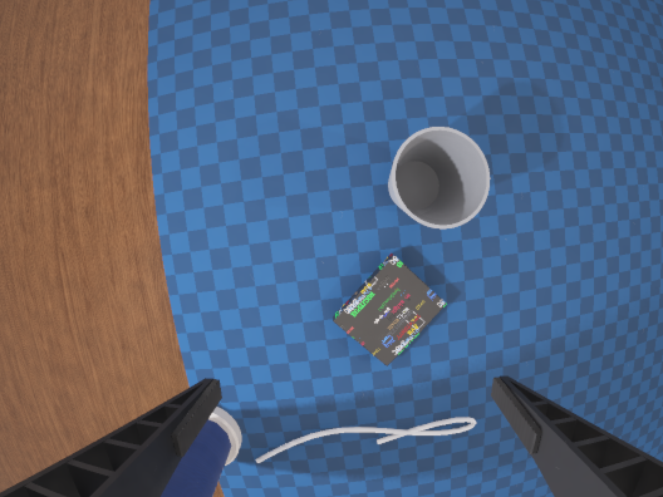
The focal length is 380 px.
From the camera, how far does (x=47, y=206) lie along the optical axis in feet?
3.608

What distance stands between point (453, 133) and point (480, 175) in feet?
0.141

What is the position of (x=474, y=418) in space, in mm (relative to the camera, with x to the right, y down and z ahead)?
(179, 215, 426)

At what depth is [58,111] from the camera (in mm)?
1066

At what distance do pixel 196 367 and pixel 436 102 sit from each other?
41.3 centimetres

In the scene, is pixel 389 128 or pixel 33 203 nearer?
pixel 389 128

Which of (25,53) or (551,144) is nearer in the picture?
(551,144)

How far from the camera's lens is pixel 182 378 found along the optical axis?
1155 mm

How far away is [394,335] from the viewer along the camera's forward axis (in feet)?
1.297

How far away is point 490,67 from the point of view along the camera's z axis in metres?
0.387

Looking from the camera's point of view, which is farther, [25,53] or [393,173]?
[25,53]

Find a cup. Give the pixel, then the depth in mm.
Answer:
[440,177], 391 mm

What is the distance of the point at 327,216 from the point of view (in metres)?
0.406

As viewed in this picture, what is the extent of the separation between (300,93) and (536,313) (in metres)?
0.378

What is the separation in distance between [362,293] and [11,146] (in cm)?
150.7

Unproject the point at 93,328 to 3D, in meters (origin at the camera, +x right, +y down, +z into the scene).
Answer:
(-0.835, 0.275, 1.141)

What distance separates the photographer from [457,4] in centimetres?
37.9

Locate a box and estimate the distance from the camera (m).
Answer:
(388, 310), 0.393 m

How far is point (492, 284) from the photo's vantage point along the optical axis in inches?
16.23
